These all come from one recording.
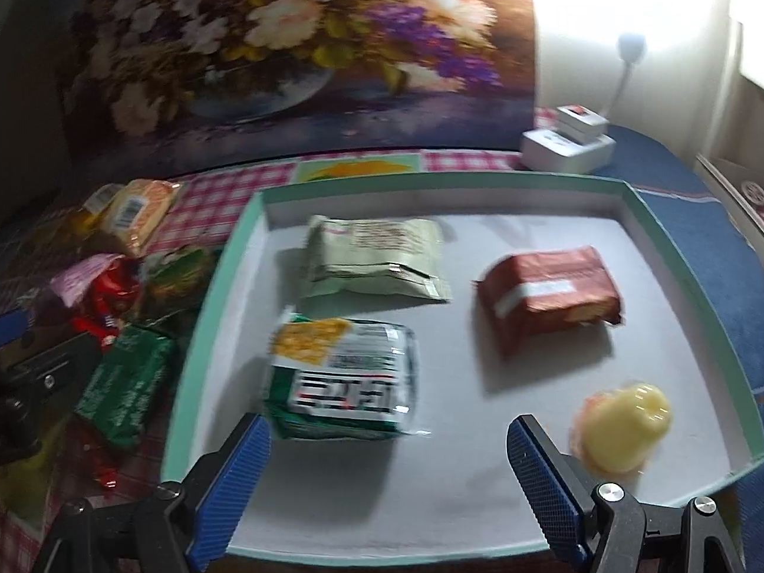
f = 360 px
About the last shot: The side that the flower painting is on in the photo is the left.
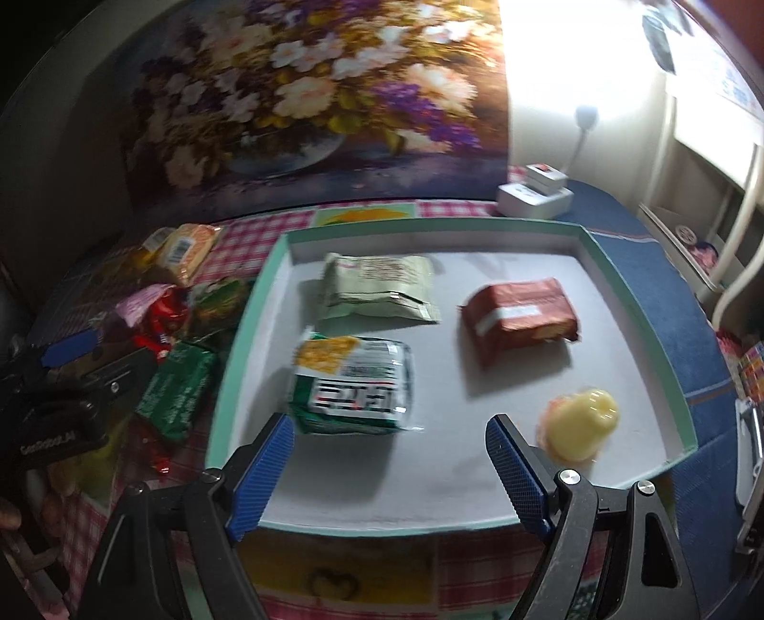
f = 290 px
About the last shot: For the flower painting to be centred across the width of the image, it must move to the right.
